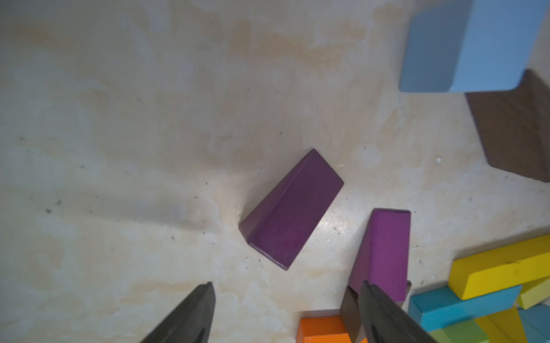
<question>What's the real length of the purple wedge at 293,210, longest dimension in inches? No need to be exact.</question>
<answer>2 inches.</answer>
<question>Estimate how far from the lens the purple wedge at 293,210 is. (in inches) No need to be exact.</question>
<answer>4 inches.</answer>
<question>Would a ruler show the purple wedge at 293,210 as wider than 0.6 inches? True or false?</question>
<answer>True.</answer>
